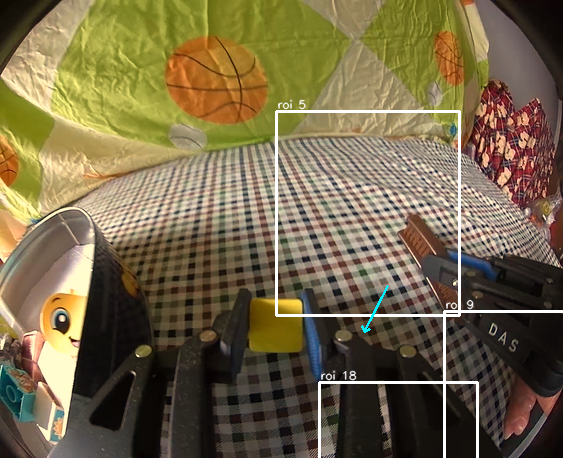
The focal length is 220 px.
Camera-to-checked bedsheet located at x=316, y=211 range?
22.1 cm
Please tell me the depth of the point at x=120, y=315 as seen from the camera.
9.5 cm
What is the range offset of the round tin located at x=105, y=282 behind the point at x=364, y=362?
3.0 cm
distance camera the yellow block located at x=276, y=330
10.9 cm
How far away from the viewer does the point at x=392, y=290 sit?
14.8 cm
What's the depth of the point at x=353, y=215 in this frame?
21.4 cm
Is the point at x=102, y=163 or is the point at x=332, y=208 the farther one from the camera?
The point at x=102, y=163
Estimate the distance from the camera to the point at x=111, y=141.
26.4 cm
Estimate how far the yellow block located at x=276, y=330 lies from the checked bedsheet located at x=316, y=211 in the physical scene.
14.3 cm
